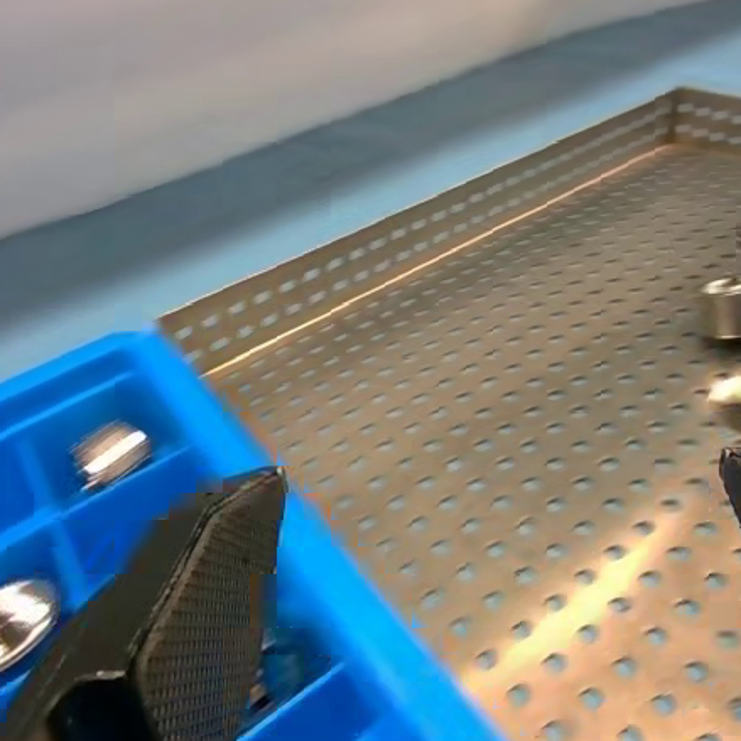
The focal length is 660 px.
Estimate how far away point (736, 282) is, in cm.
31.5
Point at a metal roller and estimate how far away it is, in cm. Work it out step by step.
Position in the image: (740, 301)
Opposite edges: (739, 275), (739, 338)
Size in pixels = 338 - 275 = 63 px
Physical size ≈ 3.1 cm
Distance = focal length · physical size / size in pixels = 660 · 3.1 / 63 = 32.5 cm
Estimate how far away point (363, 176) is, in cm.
52.5
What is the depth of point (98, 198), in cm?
51.0
